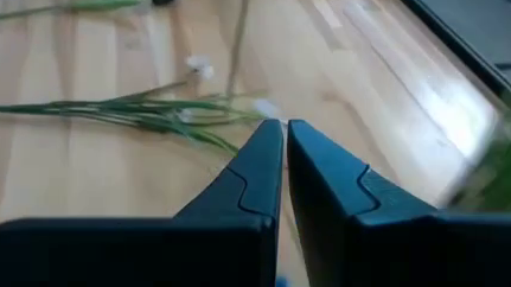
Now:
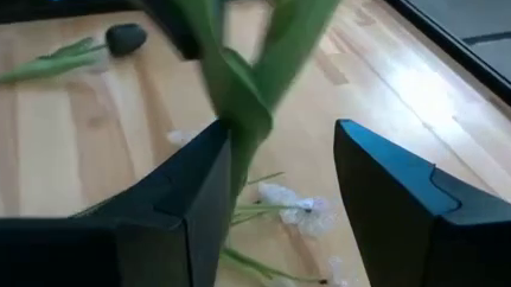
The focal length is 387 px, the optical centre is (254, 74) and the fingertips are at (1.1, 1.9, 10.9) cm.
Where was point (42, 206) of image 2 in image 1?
[88, 91]
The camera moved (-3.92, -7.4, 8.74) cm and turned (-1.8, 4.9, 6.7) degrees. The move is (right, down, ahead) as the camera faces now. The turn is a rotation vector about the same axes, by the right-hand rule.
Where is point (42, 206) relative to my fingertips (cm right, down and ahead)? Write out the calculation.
Same point in image 1: (88, 91)
Lens distortion: small
Corrected for the turn = (88, 91) rotated by (1.8, -4.9, -6.7) degrees = (50, 101)
Disparity in y = 101 - 206 = -105 px
Pixels from centre = 101 - 74 = 27 px
Depth = (focal length · move down - pixels from centre · move ahead) / disparity = (387 · (-7.4) - 27 · 8.74) / (-105) = (-2863.8 - 235.98) / (-105) = -3099.78 / (-105) = 29.5 cm
Right of the camera ≈ -16.4 cm
Down from the camera ≈ 10.3 cm
From the fingertips = (right, down, depth) - fingertips = (-16.4, 10.3, 29.5) - (1.1, 1.9, 10.9) = (-17.5, 8.4, 18.6) cm
If I closed now, would that point be between the fingertips? no
